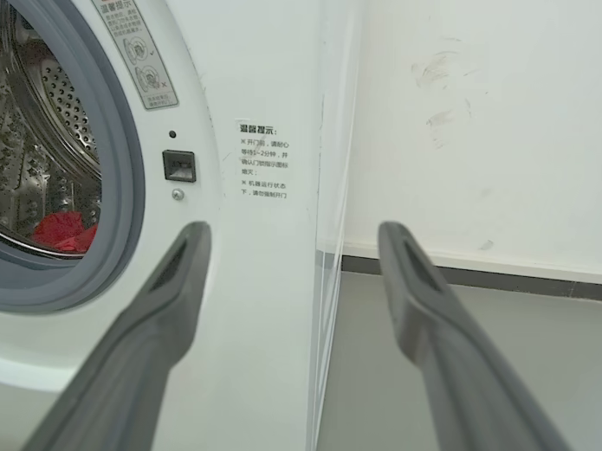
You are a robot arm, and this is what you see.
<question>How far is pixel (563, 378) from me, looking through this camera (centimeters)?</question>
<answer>It's roughly 76.2 cm from the lens.</answer>
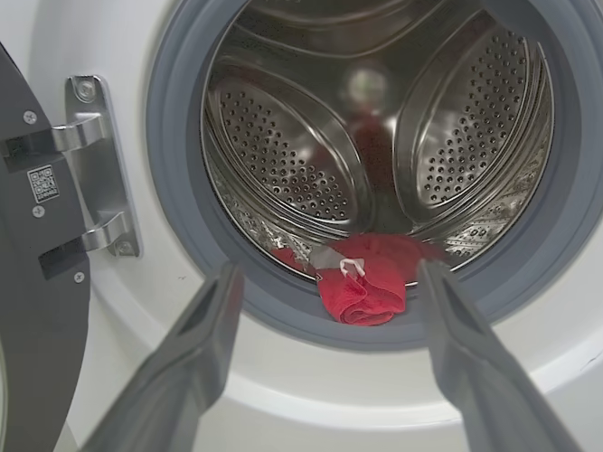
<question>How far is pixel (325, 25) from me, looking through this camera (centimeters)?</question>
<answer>It's roughly 63.5 cm from the lens.</answer>
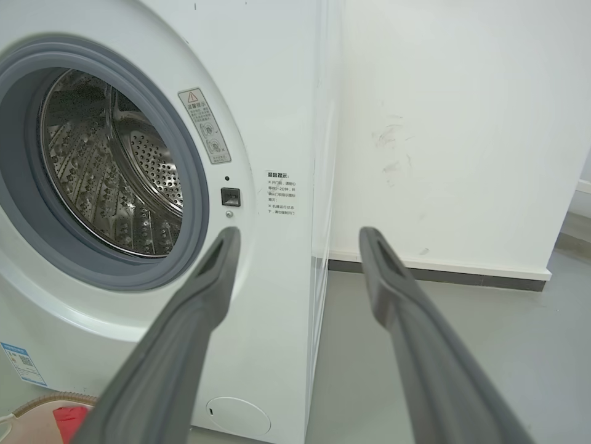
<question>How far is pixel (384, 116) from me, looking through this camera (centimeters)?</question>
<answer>It's roughly 85.4 cm from the lens.</answer>
